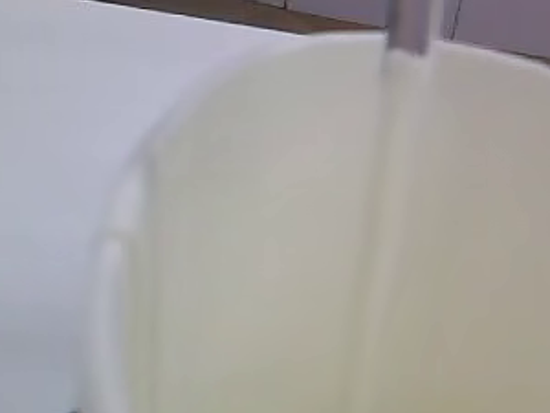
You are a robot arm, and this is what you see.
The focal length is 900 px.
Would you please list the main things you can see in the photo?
Pale round-rimmed container, thin greyish rod, white surface, brown floor
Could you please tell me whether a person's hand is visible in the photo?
No, there is no hand in view.
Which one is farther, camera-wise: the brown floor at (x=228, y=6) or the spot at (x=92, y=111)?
the brown floor at (x=228, y=6)
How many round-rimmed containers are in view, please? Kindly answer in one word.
One
